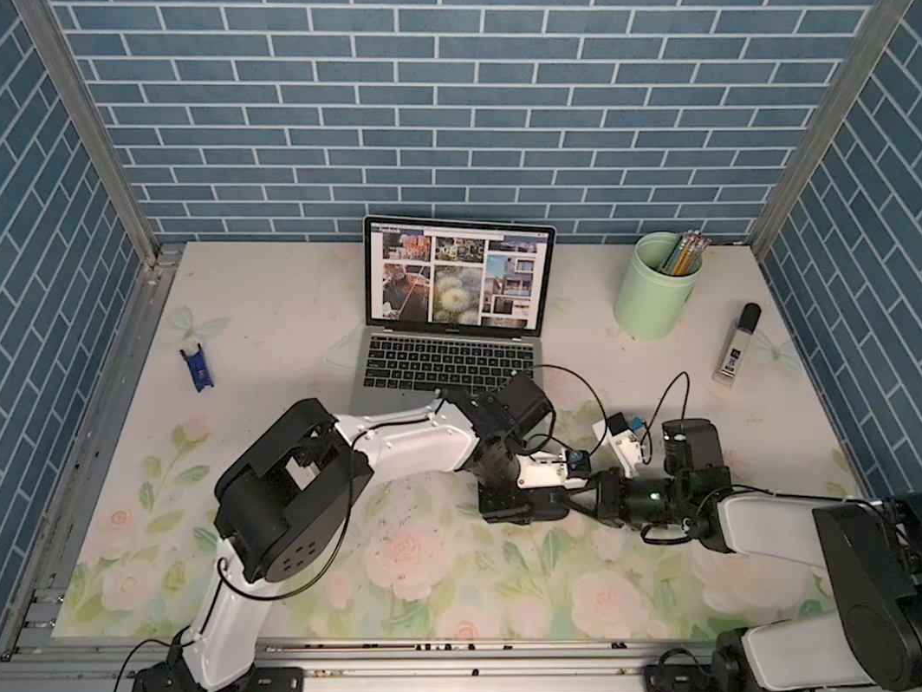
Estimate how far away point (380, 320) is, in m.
1.096
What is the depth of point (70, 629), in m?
0.809
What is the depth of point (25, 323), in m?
0.887
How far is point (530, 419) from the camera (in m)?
0.769
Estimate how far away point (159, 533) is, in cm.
88.0
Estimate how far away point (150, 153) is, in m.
1.100
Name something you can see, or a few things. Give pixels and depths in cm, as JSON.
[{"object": "mint green pencil cup", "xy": [651, 304], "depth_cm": 105.9}, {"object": "bundle of coloured pencils", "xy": [685, 257], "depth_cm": 100.6}]
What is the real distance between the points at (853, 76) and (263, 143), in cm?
93.5
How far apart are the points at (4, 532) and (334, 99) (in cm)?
77.4
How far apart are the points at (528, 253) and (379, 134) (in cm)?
31.9
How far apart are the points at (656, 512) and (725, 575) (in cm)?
17.5
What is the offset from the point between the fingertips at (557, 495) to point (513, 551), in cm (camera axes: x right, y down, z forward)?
-6.4, 7.1, -1.8
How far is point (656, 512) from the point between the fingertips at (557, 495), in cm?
14.1
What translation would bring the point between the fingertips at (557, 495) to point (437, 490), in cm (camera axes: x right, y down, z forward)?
-16.7, 0.2, 3.3
